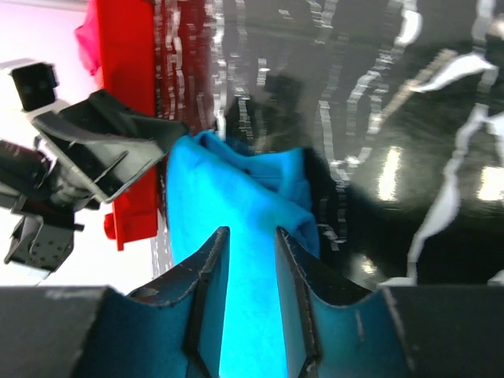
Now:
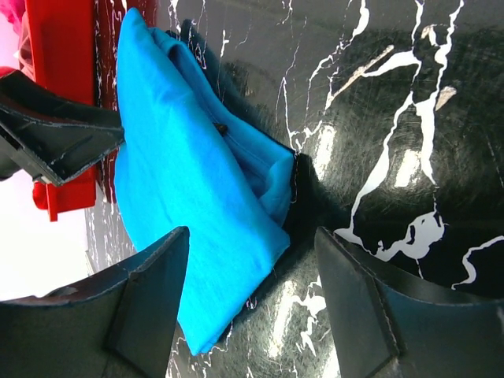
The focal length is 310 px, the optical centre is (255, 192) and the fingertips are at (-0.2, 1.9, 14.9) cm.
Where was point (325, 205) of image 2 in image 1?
[380, 247]
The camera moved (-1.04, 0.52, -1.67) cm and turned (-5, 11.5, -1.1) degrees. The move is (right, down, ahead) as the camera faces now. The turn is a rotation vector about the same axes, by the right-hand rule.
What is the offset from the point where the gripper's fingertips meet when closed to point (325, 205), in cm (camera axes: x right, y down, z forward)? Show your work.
Same point in image 1: (380, 247)
Lens distortion: small
Corrected for the turn = (380, 247) rotated by (5, -11.5, 1.1) degrees = (310, 219)
Shift in x = 310 - 325 = -15 px
Pixels from centre = 310 - 255 = 55 px
Depth = (focal length · move right - pixels from centre · move ahead) / shift = (310 · (-1.04) - 55 · (-1.67)) / (-15) = (-322.4 - (-91.85)) / (-15) = -230.55 / (-15) = 15.4 cm
Right of the camera = (x - centre x) · depth / focal length = (325 - 255) · 15.4 / 310 = 3.5 cm
Down from the camera = (y - centre y) · depth / focal length = (205 - 192) · 15.4 / 310 = 0.6 cm
Offset = (right, down, depth) - fingertips = (3.5, 0.6, 15.4) - (-0.2, 1.9, 14.9) = (3.7, -1.3, 0.5) cm
Between the fingers? maybe
